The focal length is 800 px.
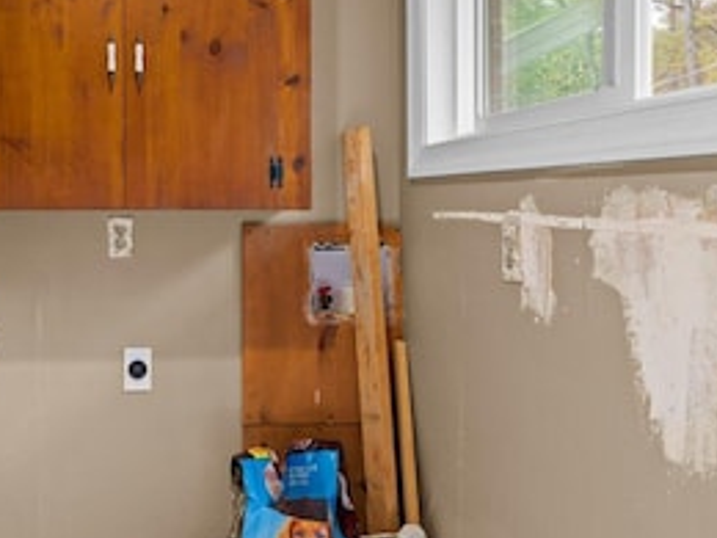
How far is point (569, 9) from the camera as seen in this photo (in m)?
1.66

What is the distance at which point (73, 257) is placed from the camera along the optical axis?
2.02 metres

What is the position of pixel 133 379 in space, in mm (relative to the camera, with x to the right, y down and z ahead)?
(-605, 293, 2080)

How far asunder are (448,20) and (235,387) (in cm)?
111

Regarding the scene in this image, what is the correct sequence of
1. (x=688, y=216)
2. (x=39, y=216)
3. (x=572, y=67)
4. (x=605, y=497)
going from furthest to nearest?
(x=39, y=216), (x=572, y=67), (x=605, y=497), (x=688, y=216)

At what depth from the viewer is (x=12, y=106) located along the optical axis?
1.64m

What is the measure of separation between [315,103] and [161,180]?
589 mm

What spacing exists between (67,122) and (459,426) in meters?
1.11

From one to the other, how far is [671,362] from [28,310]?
1.49 m

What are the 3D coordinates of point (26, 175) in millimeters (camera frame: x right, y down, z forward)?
(-747, -209, 1672)

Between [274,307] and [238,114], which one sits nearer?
[238,114]

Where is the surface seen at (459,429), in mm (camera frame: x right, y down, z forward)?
(202, 350, 1918)

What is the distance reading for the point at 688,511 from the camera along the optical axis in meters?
1.19

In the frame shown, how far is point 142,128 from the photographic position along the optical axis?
1.73 meters

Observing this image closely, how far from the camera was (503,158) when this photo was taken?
1.68 metres

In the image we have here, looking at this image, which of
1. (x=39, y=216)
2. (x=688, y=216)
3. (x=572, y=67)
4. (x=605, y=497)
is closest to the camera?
(x=688, y=216)

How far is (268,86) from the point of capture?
1815 mm

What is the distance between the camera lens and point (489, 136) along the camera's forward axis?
175 centimetres

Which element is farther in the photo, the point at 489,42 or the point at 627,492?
the point at 489,42

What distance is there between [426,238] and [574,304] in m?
0.68

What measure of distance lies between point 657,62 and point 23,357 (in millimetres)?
1584

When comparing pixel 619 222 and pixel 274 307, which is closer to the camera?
pixel 619 222

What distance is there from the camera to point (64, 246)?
6.58ft
